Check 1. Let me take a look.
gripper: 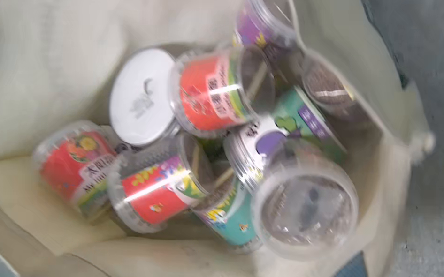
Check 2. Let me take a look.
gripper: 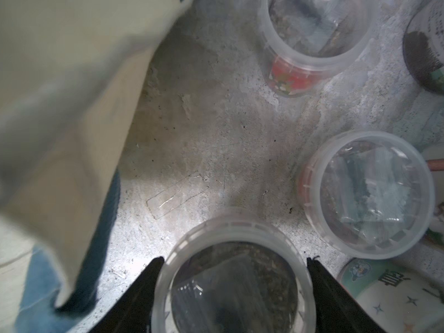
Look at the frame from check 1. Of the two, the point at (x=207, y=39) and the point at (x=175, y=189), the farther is the point at (x=207, y=39).
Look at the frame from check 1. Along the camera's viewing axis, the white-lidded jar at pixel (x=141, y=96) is 28.7 centimetres out.
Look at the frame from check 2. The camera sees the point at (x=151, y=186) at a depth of 16.8 centimetres.
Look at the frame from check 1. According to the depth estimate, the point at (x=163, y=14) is 28.5 centimetres from the camera.
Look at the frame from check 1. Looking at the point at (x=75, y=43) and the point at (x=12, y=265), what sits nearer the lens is the point at (x=12, y=265).
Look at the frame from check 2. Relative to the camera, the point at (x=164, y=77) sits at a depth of 16.7 centimetres.
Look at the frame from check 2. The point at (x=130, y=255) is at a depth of 16.9 centimetres.
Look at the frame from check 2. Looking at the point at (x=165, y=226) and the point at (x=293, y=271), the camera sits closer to the point at (x=293, y=271).
